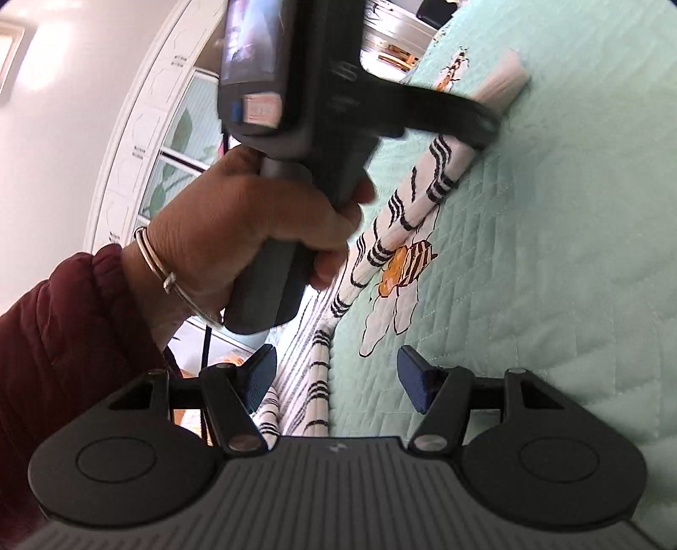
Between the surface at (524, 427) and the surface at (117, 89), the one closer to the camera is the surface at (524, 427).
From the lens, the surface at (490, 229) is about 13 centimeters away.
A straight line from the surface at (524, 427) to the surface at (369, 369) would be 15 centimeters long.
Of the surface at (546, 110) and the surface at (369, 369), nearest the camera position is the surface at (546, 110).
